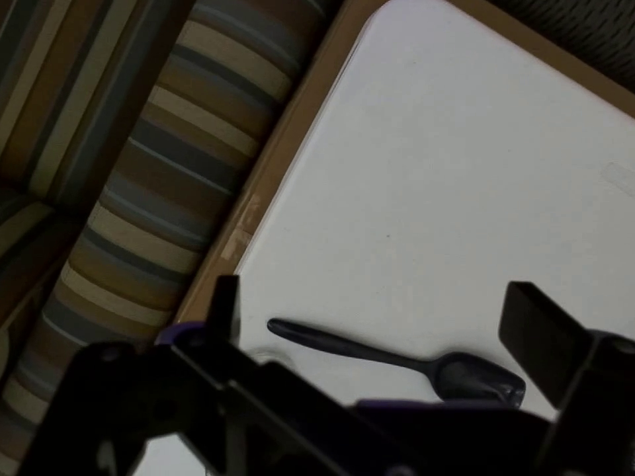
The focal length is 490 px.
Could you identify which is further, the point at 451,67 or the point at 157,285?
the point at 157,285

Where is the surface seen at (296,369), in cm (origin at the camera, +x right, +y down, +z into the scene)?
(-2.1, 12.8, 46.9)

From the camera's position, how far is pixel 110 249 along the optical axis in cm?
47.3

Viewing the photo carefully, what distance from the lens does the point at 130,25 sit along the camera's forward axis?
618 mm

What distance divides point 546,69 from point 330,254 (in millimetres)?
259

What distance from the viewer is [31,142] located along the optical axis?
0.618 meters

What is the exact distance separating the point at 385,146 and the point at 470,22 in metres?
0.131

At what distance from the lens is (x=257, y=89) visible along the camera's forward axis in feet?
1.567

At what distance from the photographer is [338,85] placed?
0.435 metres

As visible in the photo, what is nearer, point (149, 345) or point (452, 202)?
point (452, 202)

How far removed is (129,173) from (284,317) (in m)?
0.209

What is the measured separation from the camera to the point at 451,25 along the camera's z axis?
440mm

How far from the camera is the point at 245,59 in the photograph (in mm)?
467

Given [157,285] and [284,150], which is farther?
[157,285]

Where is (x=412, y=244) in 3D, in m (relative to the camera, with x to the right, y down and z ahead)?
(0.089, 0.007, 0.466)

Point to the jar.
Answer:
[274,357]

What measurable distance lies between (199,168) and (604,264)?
0.412 m

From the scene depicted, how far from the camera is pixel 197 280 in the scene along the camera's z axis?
0.486m
